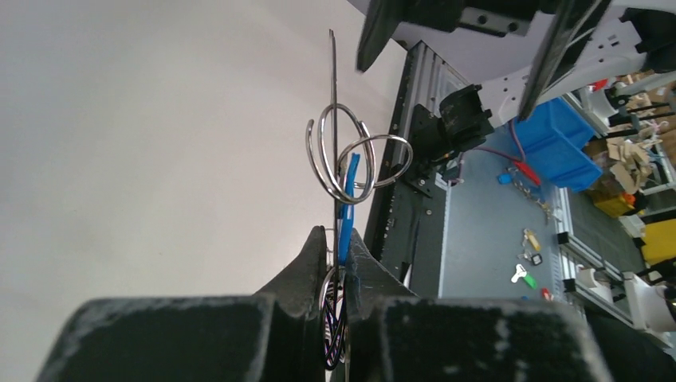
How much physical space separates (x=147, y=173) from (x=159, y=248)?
3.31 inches

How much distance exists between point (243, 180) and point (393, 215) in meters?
0.242

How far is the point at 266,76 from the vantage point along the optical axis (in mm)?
510

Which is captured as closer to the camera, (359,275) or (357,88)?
(359,275)

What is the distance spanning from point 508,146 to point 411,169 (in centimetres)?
40.3

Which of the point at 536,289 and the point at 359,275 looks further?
the point at 536,289

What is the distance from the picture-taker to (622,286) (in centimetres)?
89.4

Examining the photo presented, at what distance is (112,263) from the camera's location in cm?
32.2

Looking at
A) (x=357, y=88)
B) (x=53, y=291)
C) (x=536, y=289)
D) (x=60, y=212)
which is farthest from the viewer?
(x=536, y=289)

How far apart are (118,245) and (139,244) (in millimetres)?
18

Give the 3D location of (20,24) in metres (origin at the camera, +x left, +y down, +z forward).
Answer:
(0.330, -0.174, 0.352)

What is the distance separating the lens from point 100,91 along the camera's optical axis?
37.1 centimetres

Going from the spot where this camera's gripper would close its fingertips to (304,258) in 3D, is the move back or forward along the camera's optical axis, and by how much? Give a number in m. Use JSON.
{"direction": "back", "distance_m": 0.043}

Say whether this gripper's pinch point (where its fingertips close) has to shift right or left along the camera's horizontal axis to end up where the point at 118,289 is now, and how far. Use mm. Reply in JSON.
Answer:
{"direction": "left", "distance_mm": 205}

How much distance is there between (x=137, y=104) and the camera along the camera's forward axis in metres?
0.389

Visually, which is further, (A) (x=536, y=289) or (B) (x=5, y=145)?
(A) (x=536, y=289)

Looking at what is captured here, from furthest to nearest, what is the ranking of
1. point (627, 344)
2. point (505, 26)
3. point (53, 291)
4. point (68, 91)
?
1. point (627, 344)
2. point (68, 91)
3. point (53, 291)
4. point (505, 26)

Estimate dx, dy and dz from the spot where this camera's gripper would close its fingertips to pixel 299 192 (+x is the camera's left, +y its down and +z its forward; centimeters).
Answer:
(5.4, -1.7, 31.9)

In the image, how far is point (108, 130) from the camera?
1.187ft

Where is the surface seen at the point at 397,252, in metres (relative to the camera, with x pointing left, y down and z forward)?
(-0.088, 0.092, 0.522)

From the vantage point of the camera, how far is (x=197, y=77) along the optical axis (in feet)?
1.454

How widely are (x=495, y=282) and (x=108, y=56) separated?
2.245 ft

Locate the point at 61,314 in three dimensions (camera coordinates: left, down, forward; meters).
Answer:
(0.237, 0.105, 0.289)

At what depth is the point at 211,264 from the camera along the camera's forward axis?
371 millimetres

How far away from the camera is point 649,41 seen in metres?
0.410

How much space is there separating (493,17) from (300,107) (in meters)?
0.341

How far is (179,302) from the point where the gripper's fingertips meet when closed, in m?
0.117
